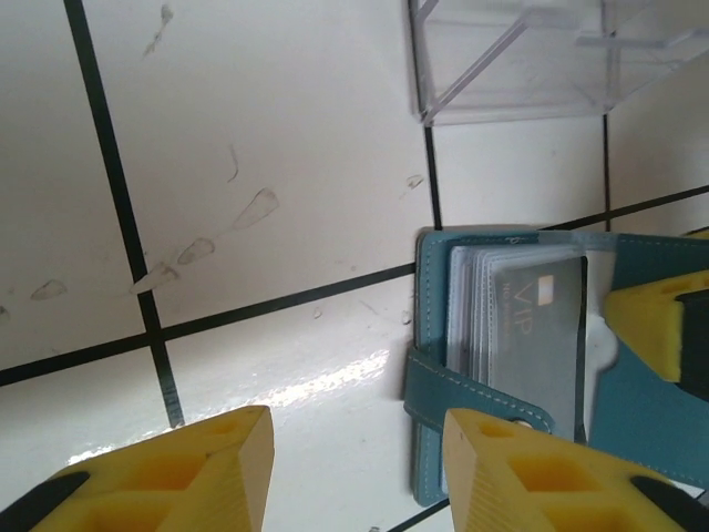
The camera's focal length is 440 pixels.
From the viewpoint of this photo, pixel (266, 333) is 13.5 cm away.
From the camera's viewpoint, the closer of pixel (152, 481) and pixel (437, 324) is pixel (152, 481).
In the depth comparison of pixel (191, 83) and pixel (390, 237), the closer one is pixel (191, 83).
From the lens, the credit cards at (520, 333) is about 16.7 cm away.
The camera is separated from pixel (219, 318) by 12.7 cm.
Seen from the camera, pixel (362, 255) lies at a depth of 14.7 cm.
